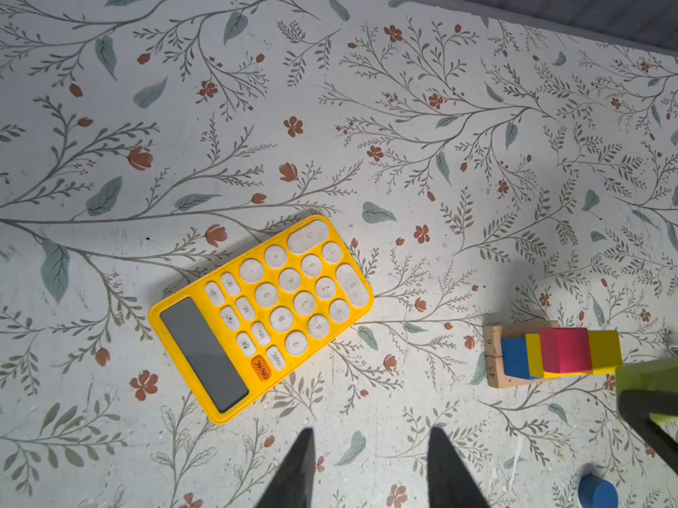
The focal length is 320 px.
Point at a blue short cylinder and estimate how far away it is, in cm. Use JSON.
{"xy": [598, 499], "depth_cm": 28.7}
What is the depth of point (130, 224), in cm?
23.0
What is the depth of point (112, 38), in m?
0.248
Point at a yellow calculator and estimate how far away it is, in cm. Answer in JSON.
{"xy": [246, 323], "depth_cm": 22.7}
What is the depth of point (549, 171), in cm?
35.7
